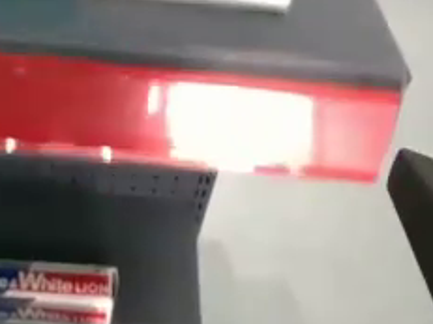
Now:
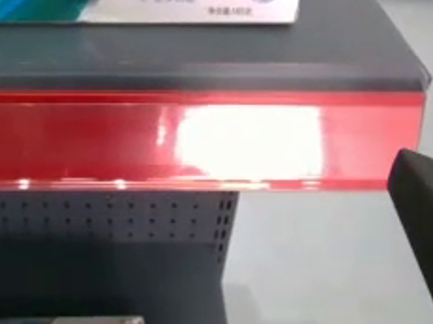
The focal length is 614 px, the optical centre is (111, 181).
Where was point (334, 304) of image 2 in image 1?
[305, 266]
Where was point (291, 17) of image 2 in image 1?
[285, 3]
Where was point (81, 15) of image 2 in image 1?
out of view
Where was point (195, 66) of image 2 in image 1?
[190, 46]
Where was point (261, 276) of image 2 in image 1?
[238, 233]
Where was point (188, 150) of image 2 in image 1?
[177, 126]
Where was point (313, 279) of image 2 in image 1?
[288, 241]
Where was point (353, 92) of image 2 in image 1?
[334, 85]
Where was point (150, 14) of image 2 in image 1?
out of view
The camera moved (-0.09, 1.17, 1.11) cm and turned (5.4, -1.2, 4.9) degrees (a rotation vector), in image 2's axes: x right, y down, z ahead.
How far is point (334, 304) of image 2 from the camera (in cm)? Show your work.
Match in image 1: (305, 266)
Lens distortion: small
Corrected for the turn = (305, 266) rotated by (-5.4, 1.2, -4.9) degrees = (332, 309)
Disparity in y = 309 - 304 = 5 px, too small to triangulate
Depth: about 152.2 cm
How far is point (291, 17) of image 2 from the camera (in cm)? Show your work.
Match in image 1: (285, 3)
Lens distortion: small
Corrected for the turn = (285, 3) rotated by (-5.4, 1.2, -4.9) degrees = (282, 49)
Disparity in y = 49 - 17 = 32 px
Pixels from centre = 49 - 181 = -132 px
Depth = (focal length * move down - pixels from centre * move ahead) / disparity = (614 * 1.17 - (-132) * 1.11) / 32 = (718.38 - (-146.52)) / 32 = 864.9 / 32 = 27.0 cm
